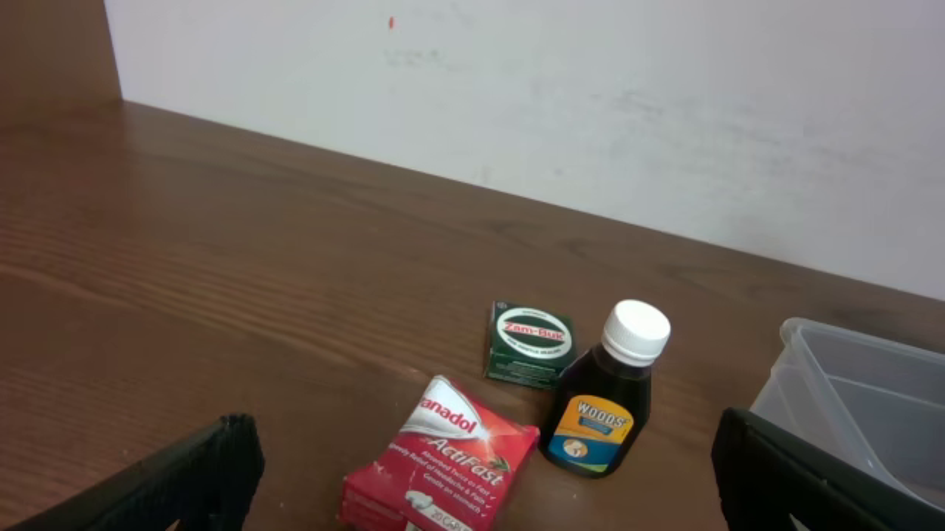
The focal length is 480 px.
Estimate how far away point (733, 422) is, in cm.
8.9
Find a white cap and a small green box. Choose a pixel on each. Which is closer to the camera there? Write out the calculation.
White cap: pixel (635, 338), depth ≈ 23.0 cm
Small green box: pixel (529, 348), depth ≈ 33.5 cm
Compare the depths: 23.0 < 33.5
Answer: white cap
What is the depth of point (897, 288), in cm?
60.4
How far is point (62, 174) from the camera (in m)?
0.457
